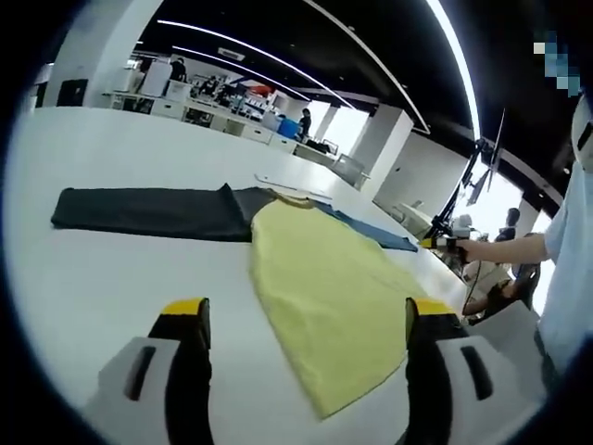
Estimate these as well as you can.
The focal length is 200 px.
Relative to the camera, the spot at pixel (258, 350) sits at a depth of 0.138 m.
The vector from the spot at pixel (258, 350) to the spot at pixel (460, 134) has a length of 5.004 m.
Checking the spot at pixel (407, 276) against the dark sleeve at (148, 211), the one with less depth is the dark sleeve at (148, 211).
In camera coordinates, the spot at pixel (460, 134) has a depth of 3.088 m.
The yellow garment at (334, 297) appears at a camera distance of 0.245 m.
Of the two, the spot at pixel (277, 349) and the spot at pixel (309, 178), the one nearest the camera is the spot at pixel (277, 349).
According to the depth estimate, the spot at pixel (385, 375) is 0.153 m from the camera.
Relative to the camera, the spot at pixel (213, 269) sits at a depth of 0.194 m.
